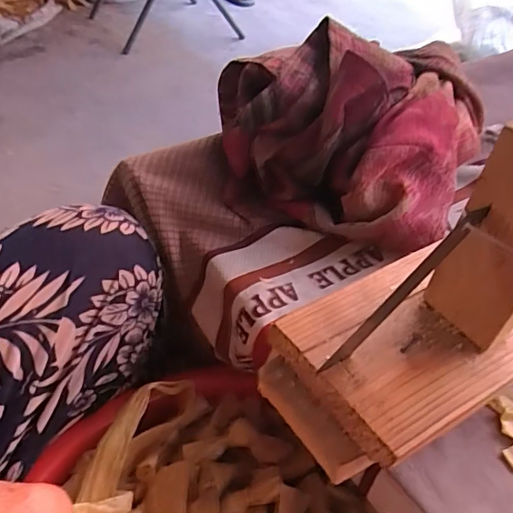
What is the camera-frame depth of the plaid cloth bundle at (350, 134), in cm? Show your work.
Opposite edges: (221, 124), (483, 124)
Actual size parallel to the image plane ≈ 19.6 cm
Size in pixels = 483 − 221 = 262 px
Focal length ≈ 520 px
Depth = focal length × actual size ÷ size in pixels = 520 × 19.6 ÷ 262 = 38.9 cm
